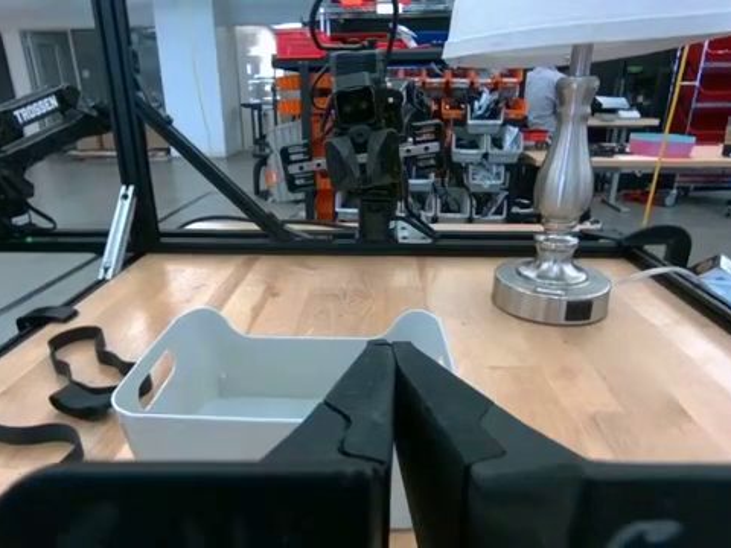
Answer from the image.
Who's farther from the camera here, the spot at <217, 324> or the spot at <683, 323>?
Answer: The spot at <683, 323>.
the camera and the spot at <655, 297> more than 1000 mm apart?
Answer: No.
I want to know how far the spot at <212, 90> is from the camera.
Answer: Roughly 4719 mm.
